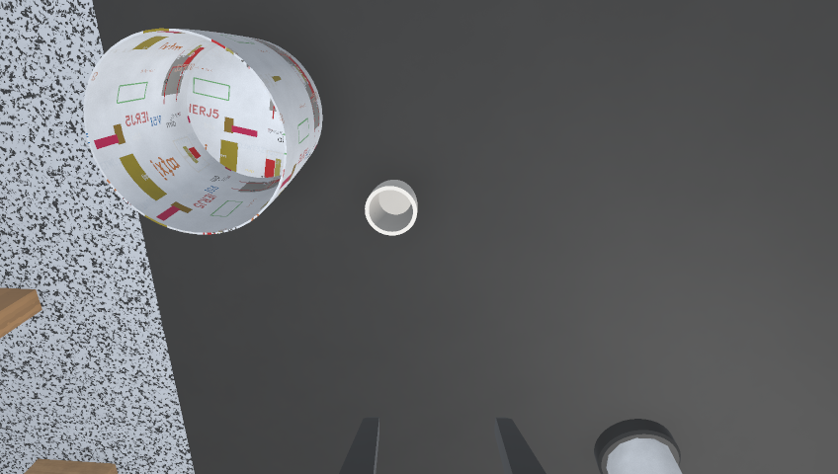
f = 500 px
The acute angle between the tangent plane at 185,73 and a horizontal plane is 85 deg.
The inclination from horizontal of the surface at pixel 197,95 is 0 deg.
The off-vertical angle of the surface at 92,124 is 1 deg.
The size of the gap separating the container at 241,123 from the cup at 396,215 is 62 mm.
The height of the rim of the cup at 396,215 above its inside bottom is 34 mm.
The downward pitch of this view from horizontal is 67 deg.
